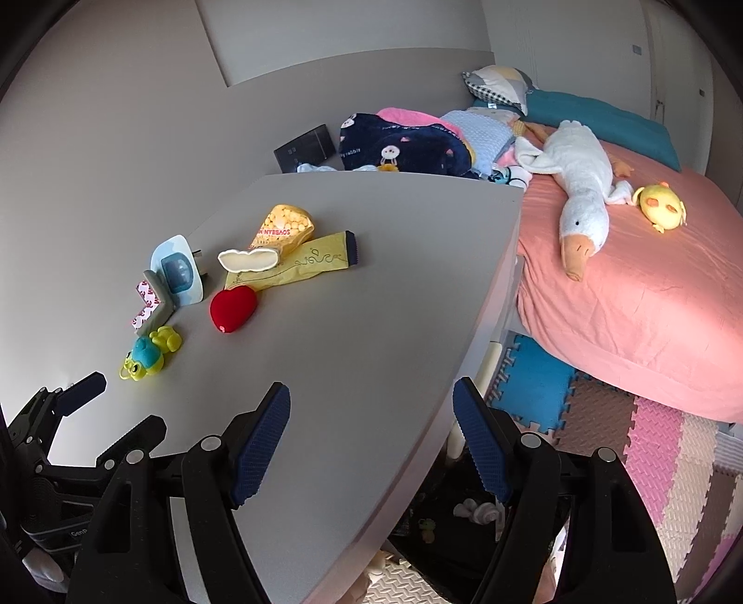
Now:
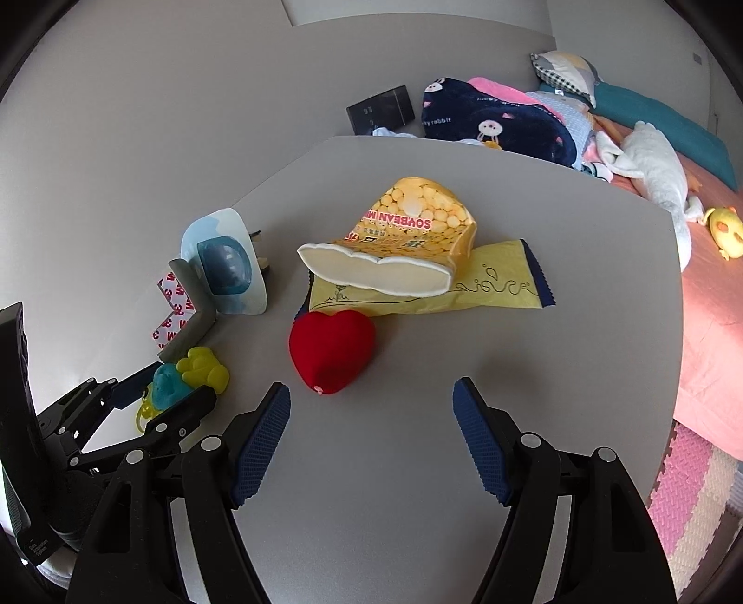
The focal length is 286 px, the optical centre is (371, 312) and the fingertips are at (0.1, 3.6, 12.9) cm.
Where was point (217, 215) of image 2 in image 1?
[172, 240]
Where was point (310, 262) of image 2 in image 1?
[224, 263]
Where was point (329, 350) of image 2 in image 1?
[228, 307]
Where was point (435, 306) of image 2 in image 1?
[288, 277]
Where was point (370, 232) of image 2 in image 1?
[260, 242]
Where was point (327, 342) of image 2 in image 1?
[227, 303]
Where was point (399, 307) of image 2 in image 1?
[268, 281]
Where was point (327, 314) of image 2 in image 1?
[229, 289]
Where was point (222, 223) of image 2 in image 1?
[176, 245]
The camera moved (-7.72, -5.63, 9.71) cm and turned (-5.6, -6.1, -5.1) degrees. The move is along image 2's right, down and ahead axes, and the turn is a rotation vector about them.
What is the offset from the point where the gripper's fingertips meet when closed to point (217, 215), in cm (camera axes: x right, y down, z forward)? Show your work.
In image 1: (172, 240)
Lens distortion: too large to triangulate
Estimated depth ≈ 16.8 cm
Right of the camera ≈ -10.6 cm
Down from the camera ≈ -6.6 cm
From the fingertips = (right, down, depth) − fingertips = (-10.6, -6.6, 16.8) − (0.1, 3.6, 12.9) = (-10.7, -10.2, 3.9) cm
Is that point where the fingertips would close? no
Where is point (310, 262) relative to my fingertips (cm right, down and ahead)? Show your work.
In image 1: (224, 263)
Lens distortion: too large to triangulate
Estimated depth ≈ 16.8 cm
Right of the camera = (x − centre x) × depth ÷ focal length = (310 − 371) × 16.8 ÷ 286 = -3.6 cm
Down from the camera = (y − centre y) × depth ÷ focal length = (262 − 312) × 16.8 ÷ 286 = -2.9 cm
From the fingertips = (right, down, depth) − fingertips = (-3.6, -2.9, 16.8) − (0.1, 3.6, 12.9) = (-3.7, -6.5, 3.9) cm
Is that point where the fingertips would close? no
